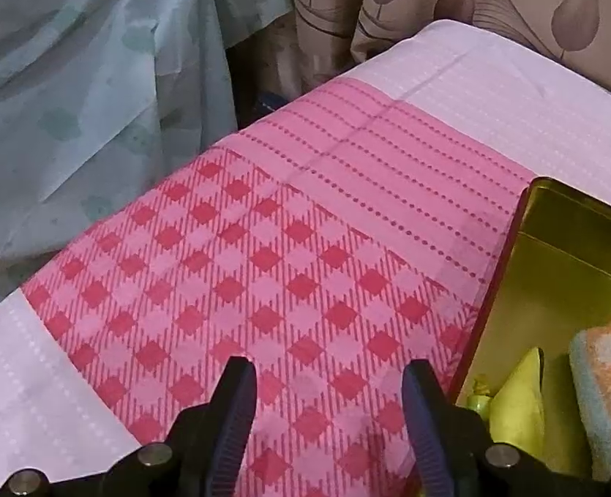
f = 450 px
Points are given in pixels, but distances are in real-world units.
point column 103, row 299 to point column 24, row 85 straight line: 19 inches
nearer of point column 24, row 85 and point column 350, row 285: point column 350, row 285
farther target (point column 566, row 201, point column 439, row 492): point column 566, row 201
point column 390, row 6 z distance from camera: 17 inches
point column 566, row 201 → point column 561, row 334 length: 3 inches
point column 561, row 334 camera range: 8 inches
